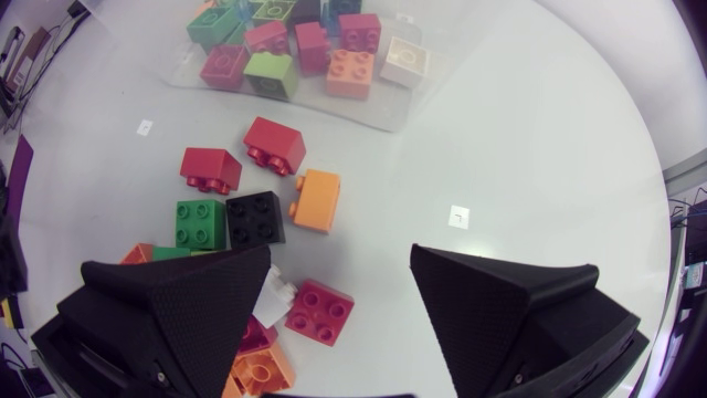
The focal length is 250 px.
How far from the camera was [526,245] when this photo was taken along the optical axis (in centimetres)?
16.1

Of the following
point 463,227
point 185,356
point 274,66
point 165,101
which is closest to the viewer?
point 185,356

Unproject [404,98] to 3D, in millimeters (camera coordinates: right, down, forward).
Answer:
(34, -48, 131)

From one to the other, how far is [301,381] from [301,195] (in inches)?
5.16

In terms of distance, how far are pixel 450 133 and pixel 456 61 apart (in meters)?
0.103

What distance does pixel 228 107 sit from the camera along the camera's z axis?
0.602 feet

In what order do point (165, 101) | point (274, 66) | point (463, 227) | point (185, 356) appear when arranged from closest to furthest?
1. point (185, 356)
2. point (274, 66)
3. point (463, 227)
4. point (165, 101)

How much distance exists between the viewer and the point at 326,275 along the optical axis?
0.155m

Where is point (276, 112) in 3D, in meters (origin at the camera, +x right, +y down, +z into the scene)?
(-0.051, -0.057, 0.183)

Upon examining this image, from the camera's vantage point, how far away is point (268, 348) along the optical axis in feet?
0.392

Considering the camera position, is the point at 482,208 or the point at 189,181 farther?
the point at 482,208

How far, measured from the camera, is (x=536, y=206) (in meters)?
0.170

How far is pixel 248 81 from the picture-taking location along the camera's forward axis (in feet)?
0.522

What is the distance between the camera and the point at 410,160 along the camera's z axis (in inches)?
6.91

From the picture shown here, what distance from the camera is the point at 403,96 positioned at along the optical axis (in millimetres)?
128

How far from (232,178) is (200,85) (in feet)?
0.328

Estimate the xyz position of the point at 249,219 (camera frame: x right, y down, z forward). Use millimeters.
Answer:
(-56, 20, 142)

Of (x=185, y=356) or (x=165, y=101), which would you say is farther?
(x=165, y=101)

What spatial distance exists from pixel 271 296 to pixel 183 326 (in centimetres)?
7.9

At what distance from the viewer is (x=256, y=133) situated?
0.472 ft

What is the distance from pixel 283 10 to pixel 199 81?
0.132 meters

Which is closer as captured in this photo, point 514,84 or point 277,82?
point 277,82

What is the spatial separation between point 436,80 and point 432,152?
80 mm
